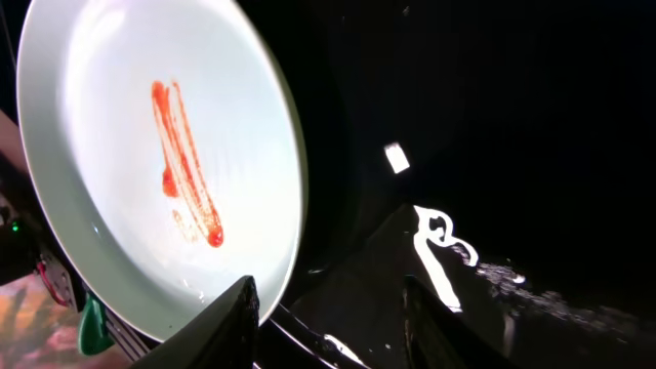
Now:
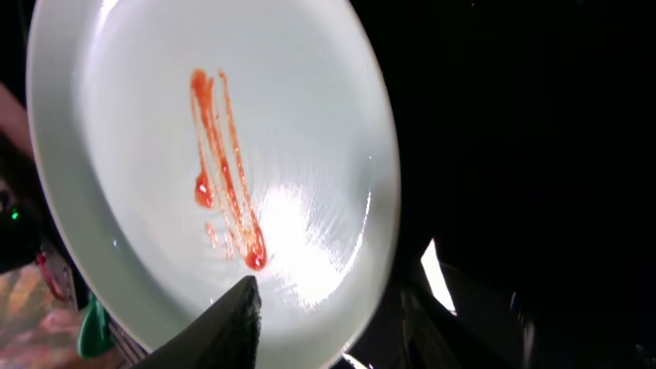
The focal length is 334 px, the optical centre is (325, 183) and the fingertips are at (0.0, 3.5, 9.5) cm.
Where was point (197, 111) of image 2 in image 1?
[158, 116]
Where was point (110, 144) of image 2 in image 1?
[91, 150]
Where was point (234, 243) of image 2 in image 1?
[197, 225]
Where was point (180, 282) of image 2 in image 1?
[158, 266]
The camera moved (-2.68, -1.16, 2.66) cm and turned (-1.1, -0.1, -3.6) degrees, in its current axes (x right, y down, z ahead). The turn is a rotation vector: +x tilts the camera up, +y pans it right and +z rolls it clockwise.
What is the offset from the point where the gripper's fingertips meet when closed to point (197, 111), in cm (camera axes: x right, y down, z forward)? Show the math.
In image 1: (158, 116)
Lens distortion: small
Without the rotation = (158, 116) rotated by (1.1, 0.1, 3.6) degrees = (163, 99)
Shift in x = 163 − 197 = -34 px
Pixels from centre = 163 − 325 = -162 px
Depth = (focal length × move right − pixels from centre × move ahead) / shift = (334 × (-2.68) − (-162) × 2.66) / (-34) = (-895.12 − (-430.92)) / (-34) = -464.2 / (-34) = 13.7 cm
Right of the camera = (x − centre x) × depth / focal length = (197 − 325) × 13.7 / 334 = -5.3 cm
Down from the camera = (y − centre y) × depth / focal length = (111 − 183) × 13.7 / 334 = -3.0 cm
From the fingertips = (right, down, depth) − fingertips = (-5.3, -3.0, 13.7) − (0.0, 3.5, 9.5) = (-5.3, -6.5, 4.2) cm
Between the fingers? no
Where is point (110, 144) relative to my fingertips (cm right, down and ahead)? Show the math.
In image 1: (91, 150)
Lens distortion: small
Without the rotation = (91, 150) rotated by (1.1, 0.1, 3.6) degrees = (94, 129)
Shift in x = 94 − 110 = -16 px
Pixels from centre = 94 − 325 = -231 px
Depth = (focal length × move right − pixels from centre × move ahead) / shift = (334 × (-2.68) − (-231) × 2.66) / (-16) = (-895.12 − (-614.46)) / (-16) = -280.66 / (-16) = 17.5 cm
Right of the camera ≈ -11.4 cm
Down from the camera ≈ -2.1 cm
From the fingertips = (right, down, depth) − fingertips = (-11.4, -2.1, 17.5) − (0.0, 3.5, 9.5) = (-11.4, -5.6, 8.0) cm
Between the fingers? no
